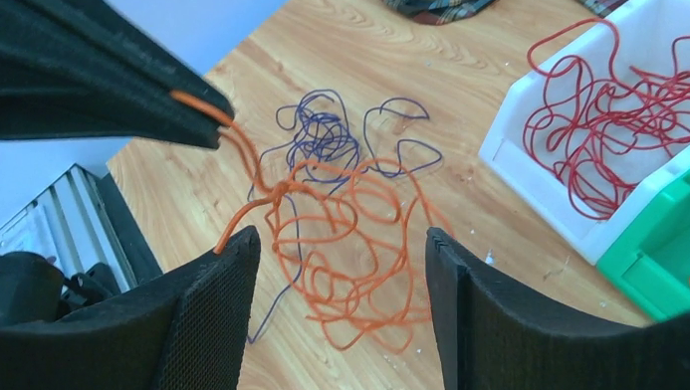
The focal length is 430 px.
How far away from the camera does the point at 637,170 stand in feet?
1.027

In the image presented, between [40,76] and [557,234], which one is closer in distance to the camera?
[40,76]

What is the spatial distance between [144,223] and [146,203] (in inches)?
1.12

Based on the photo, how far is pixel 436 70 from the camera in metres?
0.450

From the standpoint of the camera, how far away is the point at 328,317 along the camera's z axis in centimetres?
36.1

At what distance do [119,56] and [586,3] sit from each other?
0.447m

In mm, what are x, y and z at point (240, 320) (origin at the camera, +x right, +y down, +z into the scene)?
(-29, 36, 123)

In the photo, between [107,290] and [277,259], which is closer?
[277,259]

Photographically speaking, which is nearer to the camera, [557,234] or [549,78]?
[549,78]

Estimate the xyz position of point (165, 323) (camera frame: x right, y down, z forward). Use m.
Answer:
(-0.031, 0.023, 0.077)

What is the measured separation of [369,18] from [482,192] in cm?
29.4

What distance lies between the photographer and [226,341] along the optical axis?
0.111 m

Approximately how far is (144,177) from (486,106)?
42.2 cm

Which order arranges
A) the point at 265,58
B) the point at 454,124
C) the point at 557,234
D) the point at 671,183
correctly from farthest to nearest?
the point at 265,58 > the point at 454,124 > the point at 557,234 > the point at 671,183

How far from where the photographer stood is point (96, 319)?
0.072m

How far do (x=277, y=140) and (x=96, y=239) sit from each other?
10.06 inches

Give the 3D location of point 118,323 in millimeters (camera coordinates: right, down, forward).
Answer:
(-35, 20, 68)

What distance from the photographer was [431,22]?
48.3 centimetres

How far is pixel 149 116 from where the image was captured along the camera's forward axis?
0.125 meters

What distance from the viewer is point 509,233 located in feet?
1.098

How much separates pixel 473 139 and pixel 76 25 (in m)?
0.339

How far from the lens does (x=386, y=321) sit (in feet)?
1.113

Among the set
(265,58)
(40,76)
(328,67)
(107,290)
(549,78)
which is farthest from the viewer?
(265,58)
